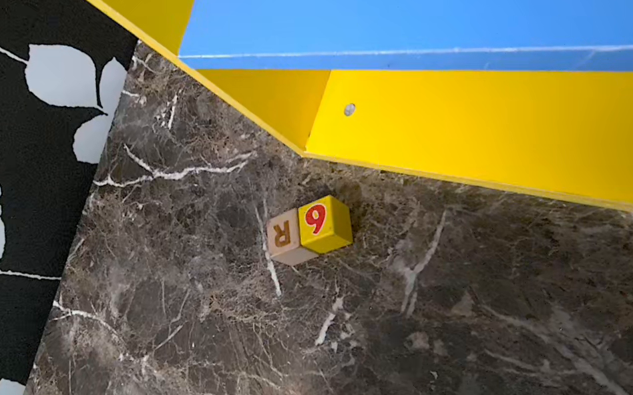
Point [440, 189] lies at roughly 318 mm from the camera.
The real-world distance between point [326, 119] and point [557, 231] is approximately 188 mm.
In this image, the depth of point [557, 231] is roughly 270 mm.
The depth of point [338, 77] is 388 mm.
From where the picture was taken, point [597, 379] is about 234 mm away.
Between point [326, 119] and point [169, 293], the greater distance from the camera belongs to point [169, 293].
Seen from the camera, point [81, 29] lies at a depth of 595 mm.
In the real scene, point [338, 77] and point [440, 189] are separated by 129 mm, point to point.
